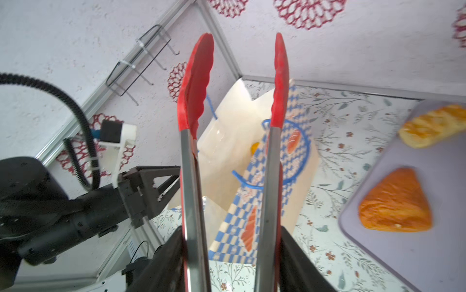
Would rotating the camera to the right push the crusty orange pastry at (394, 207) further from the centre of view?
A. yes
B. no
B
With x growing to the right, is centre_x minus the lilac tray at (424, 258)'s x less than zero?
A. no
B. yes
B
